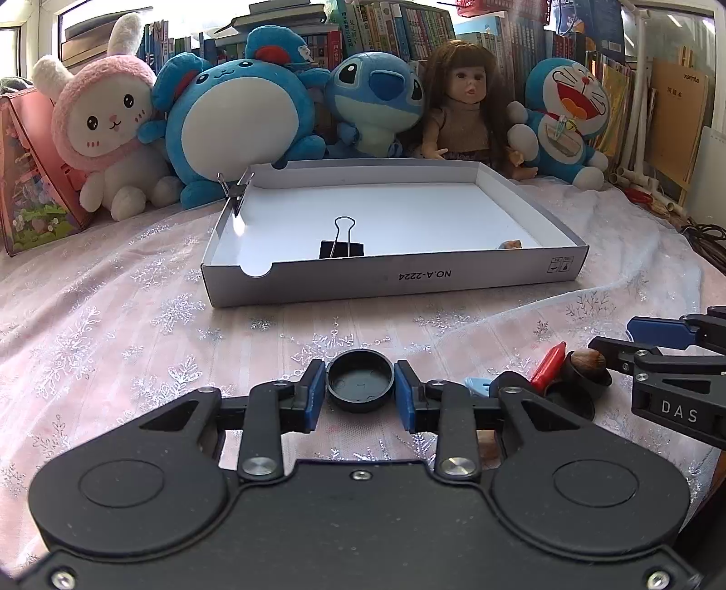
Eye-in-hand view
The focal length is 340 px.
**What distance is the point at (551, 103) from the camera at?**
Around 44.5 centimeters.

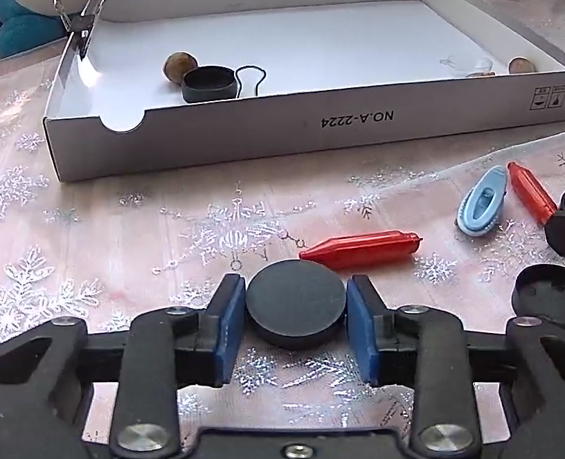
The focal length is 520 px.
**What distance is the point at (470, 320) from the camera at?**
Around 17.0 centimeters.

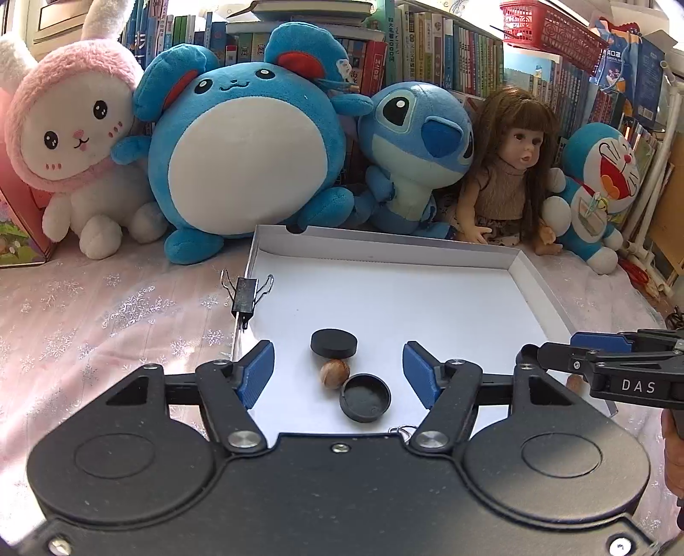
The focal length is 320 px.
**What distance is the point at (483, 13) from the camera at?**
Around 40.6 centimeters.

